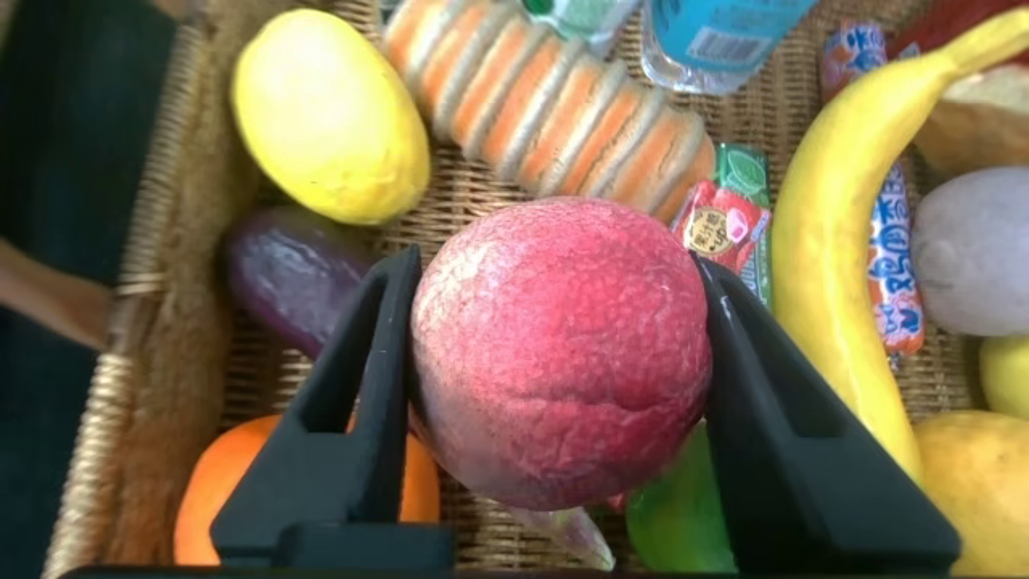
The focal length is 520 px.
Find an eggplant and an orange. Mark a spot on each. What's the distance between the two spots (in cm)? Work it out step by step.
Eggplant: at (301, 259), depth: about 17.8 cm
Orange: at (227, 459), depth: about 14.1 cm
Offset in the image plane: about 5.7 cm
Depth offset = 17.8 - 14.1 = 3.7 cm
Total distance = sqrt(offset in the image plane^2 + depth offset^2) = sqrt(5.7^2 + 3.7^2) = 6.8 cm
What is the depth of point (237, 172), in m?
0.19
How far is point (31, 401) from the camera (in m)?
0.20
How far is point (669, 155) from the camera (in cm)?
20.1
